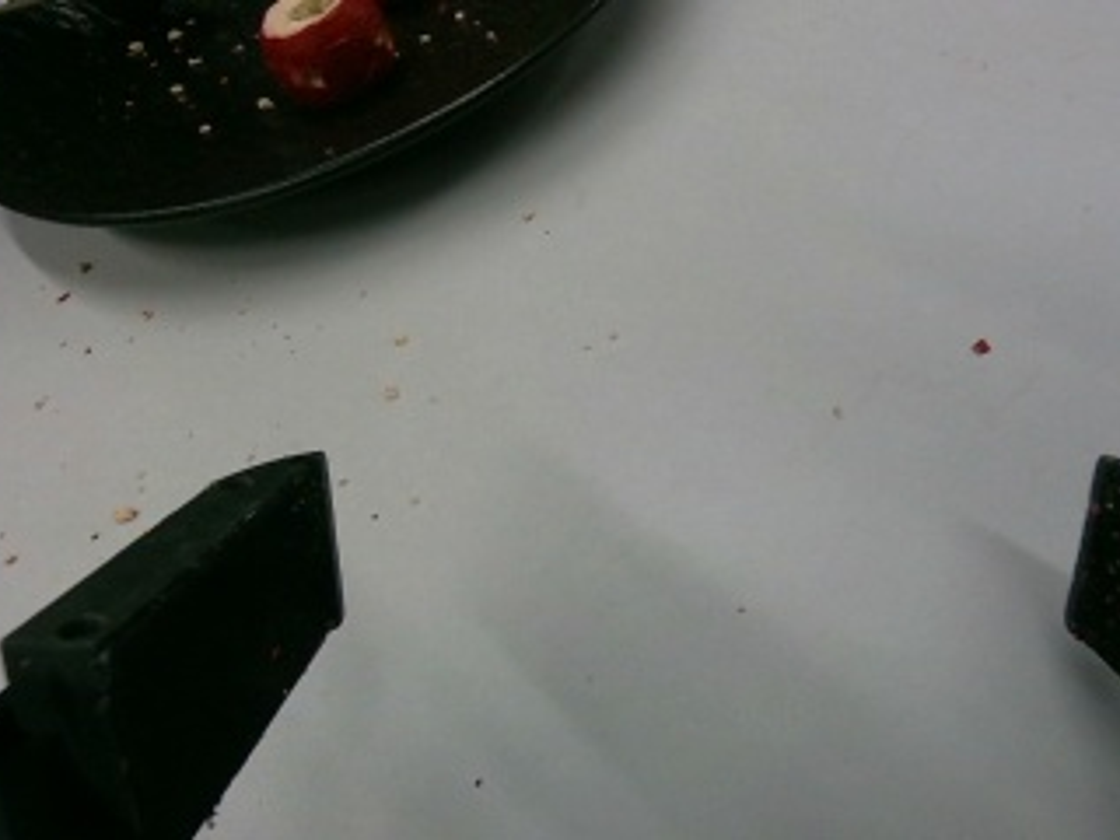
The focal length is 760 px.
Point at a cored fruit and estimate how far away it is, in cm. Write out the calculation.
Position in the image: (327, 36)
Edges: (264, 52), (393, 52)
Span in the image = 393 - 264 = 129 px
Physical span ≈ 2.9 cm
Distance from the camera = focal length · physical span / span in the image = 760 · 2.9 / 129 = 17.1 cm
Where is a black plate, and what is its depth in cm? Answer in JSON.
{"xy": [89, 148], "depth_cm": 19.2}
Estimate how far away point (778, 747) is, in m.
0.100
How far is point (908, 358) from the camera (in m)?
0.127
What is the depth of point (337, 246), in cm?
17.4
